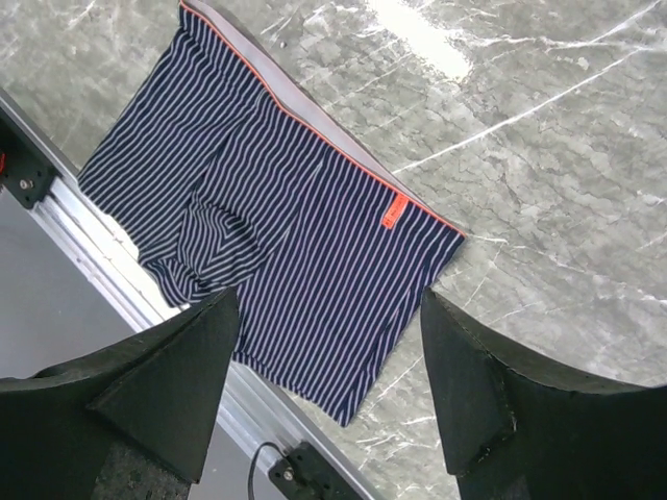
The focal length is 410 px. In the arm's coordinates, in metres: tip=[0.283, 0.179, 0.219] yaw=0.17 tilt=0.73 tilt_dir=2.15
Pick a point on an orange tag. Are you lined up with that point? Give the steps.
Orange tag: pixel (392, 214)
Spot straight below the gripper: (421, 220)
Gap right in the picture ~ -0.024 m
Gap up in the picture ~ 0.005 m
Picture right, in the arm's axes = (cos(yaw), sin(yaw)) = (cos(0.17), sin(0.17)) = (0.986, 0.169)
Picture up, in the arm's axes = (-sin(yaw), cos(yaw)) = (-0.169, 0.986)
Move = gap right * picture right + gap up * picture up = -0.024 * (0.986, 0.169) + 0.005 * (-0.169, 0.986) = (-0.025, 0.001) m
Goal = tip + move = (0.283, 0.179) + (-0.025, 0.001) = (0.258, 0.180) m
Distance to move = sqrt((-0.025)**2 + 0.001**2) = 0.025 m
Lined up (within 0.02 m)? 0.025 >= 0.02, so no
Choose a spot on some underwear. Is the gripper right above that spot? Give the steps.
Underwear: pixel (227, 192)
Spot straight below the gripper: (421, 220)
Gap right in the picture ~ -0.186 m
Gap up in the picture ~ 0.019 m
Picture right, in the arm's axes = (cos(yaw), sin(yaw)) = (cos(0.17), sin(0.17)) = (0.986, 0.169)
Picture up, in the arm's axes = (-sin(yaw), cos(yaw)) = (-0.169, 0.986)
Move = gap right * picture right + gap up * picture up = -0.186 * (0.986, 0.169) + 0.019 * (-0.169, 0.986) = (-0.187, -0.013) m
Goal = tip + move = (0.283, 0.179) + (-0.187, -0.013) = (0.096, 0.166) m
Distance to move = sqrt((-0.187)**2 + (-0.013)**2) = 0.187 m
Lined up (within 0.02 m)? 0.187 >= 0.02, so no
